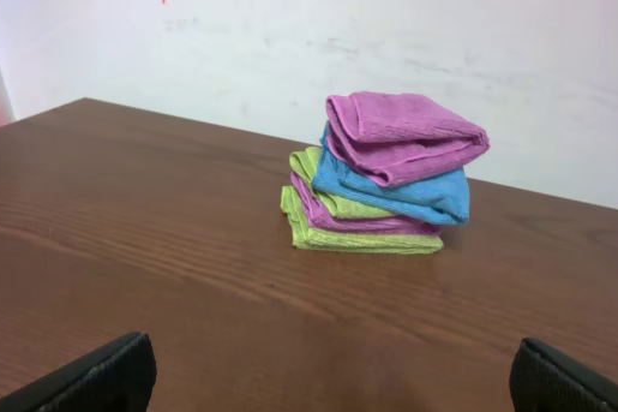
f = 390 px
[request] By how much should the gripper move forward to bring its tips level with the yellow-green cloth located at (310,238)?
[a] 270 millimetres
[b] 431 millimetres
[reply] a
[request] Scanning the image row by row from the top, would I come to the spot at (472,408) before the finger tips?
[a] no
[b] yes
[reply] a
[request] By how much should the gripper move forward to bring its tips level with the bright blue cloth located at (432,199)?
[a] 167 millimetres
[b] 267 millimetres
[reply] b
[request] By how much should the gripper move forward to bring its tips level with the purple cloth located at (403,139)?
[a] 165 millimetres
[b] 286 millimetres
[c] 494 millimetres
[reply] b
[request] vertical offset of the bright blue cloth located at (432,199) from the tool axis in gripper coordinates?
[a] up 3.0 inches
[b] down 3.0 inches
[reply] b
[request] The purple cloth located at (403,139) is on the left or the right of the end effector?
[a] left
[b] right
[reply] b
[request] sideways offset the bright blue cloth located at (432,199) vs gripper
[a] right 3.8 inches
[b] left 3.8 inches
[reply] a
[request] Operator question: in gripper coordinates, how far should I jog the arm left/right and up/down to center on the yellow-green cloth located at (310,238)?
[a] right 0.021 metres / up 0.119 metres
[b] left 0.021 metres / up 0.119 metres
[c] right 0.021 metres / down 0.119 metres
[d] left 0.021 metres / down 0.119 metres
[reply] d
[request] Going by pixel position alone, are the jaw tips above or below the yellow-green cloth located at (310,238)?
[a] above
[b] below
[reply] b
